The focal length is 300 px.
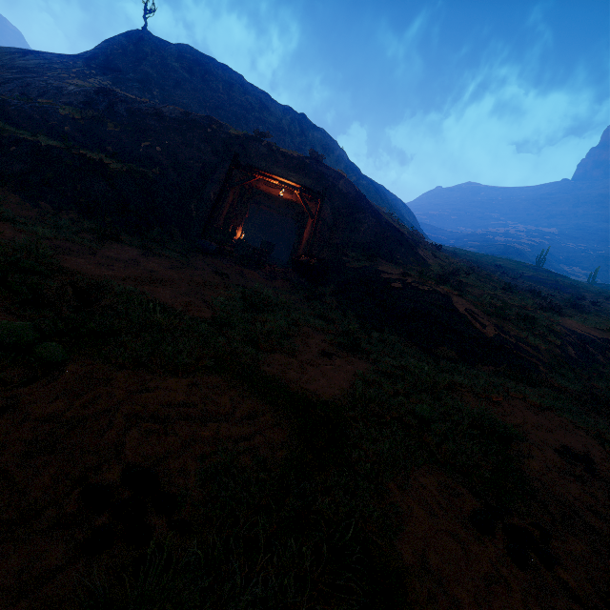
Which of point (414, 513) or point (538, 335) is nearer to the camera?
point (414, 513)

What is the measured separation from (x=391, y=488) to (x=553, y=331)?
13.2m

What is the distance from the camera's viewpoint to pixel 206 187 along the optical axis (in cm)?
1703

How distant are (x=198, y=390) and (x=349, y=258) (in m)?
14.7

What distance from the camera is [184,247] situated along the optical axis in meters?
13.7

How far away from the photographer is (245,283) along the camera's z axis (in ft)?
36.4

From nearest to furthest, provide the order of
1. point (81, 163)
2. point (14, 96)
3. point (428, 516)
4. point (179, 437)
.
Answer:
point (179, 437) → point (428, 516) → point (81, 163) → point (14, 96)

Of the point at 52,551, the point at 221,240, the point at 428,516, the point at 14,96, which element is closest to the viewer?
the point at 52,551

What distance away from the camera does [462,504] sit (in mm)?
2576

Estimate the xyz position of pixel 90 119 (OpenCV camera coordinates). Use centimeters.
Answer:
(-1211, -1045, 1719)

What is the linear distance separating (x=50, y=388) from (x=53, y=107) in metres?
22.2

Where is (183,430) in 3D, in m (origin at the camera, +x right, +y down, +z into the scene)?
(-0.88, 0.90, 2.20)

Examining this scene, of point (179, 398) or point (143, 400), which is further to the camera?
point (179, 398)

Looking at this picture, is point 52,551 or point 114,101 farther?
point 114,101

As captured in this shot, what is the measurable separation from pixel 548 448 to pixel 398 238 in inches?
657

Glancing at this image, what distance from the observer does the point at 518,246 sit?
7869 centimetres

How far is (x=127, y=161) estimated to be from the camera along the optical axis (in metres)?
15.3

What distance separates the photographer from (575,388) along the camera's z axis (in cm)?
823

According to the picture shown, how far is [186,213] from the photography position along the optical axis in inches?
635

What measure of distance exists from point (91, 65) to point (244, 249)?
1187 inches

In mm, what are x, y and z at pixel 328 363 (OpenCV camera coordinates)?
(397, 997, 5188)

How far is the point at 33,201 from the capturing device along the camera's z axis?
9828mm

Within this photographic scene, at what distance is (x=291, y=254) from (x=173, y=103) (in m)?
25.3
